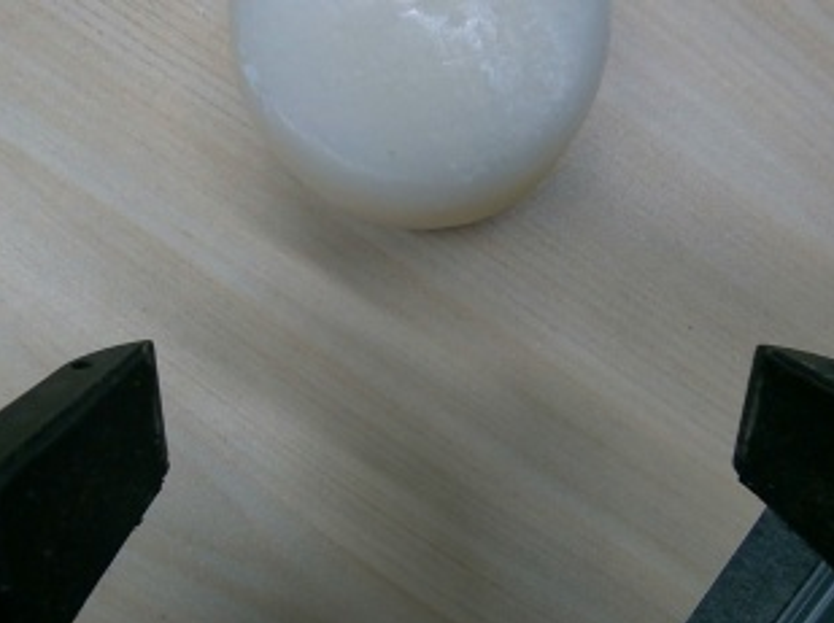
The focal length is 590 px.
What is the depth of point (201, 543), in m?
0.139
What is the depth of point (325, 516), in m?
0.138
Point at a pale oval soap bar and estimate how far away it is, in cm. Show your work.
Location: (422, 98)
Endpoints: (257, 114), (584, 114)
Apparent span = 584 - 257 = 327 px
Physical span: about 5.6 cm
Distance from the camera = focal length * physical span / apparent span = 590 * 5.6 / 327 = 10.1 cm
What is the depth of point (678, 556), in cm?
14.1
